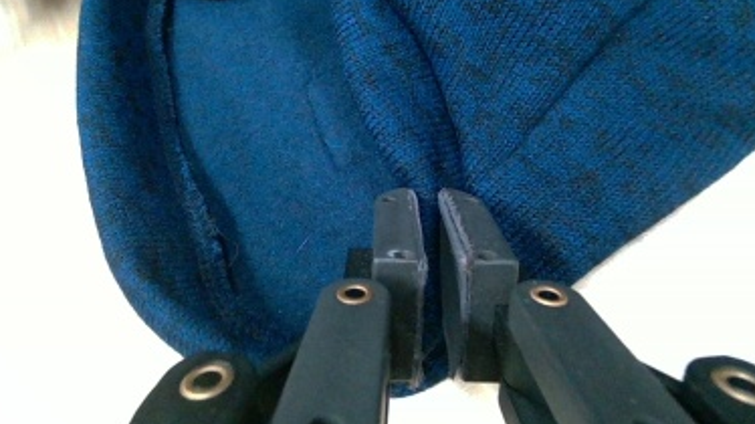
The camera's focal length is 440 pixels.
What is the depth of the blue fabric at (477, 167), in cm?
11.6
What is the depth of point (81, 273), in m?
0.161
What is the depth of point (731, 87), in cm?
9.0
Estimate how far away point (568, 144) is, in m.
0.098
